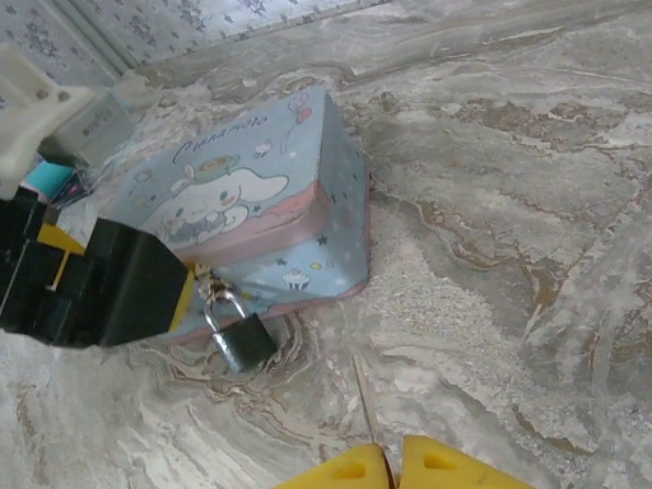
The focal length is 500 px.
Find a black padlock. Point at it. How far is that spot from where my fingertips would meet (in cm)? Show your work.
Where the fingertips would meet: at (392, 468), depth ≈ 9.4 cm
Black padlock: at (245, 343), depth ≈ 28.8 cm
Forward = object depth − fingertip depth = 28.8 − 9.4 = 19.4 cm
Right of the fingertips ≈ -8.3 cm
Down from the fingertips ≈ 0.1 cm
Straight-line distance = √(forward² + right² + down²) = √(19.4² + (-8.3)² + 0.1²) = 21.1 cm
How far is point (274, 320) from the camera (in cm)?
33.0
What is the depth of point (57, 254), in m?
0.212
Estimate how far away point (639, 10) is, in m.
0.357
